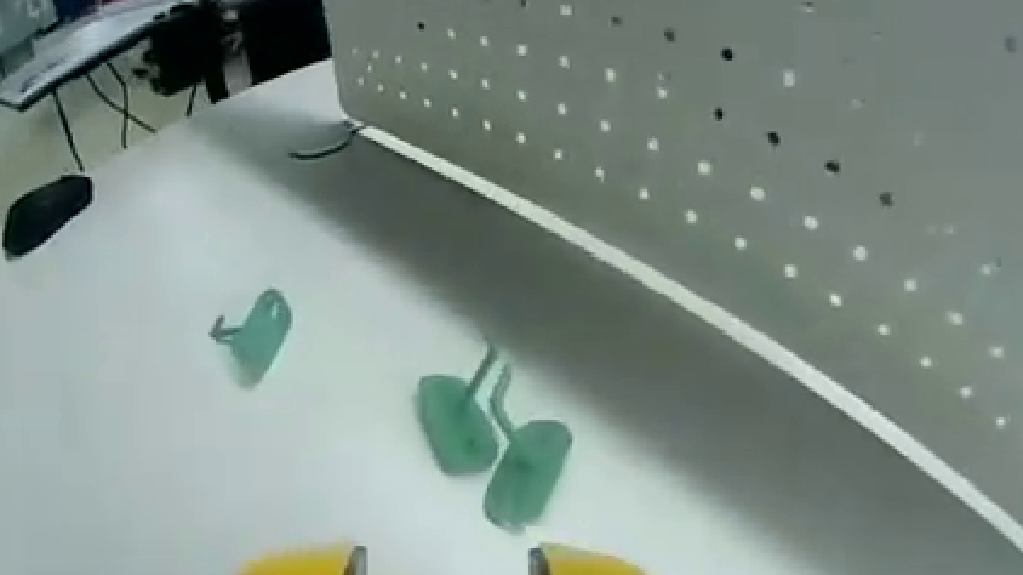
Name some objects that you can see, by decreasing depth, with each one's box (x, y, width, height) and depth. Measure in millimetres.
black computer mouse: [2, 175, 90, 85]; 338 mm
green pegboard hook: [211, 289, 82, 97]; 229 mm
green pegboard hook: [417, 345, 82, 131]; 191 mm
green pegboard hook: [485, 364, 87, 167]; 177 mm

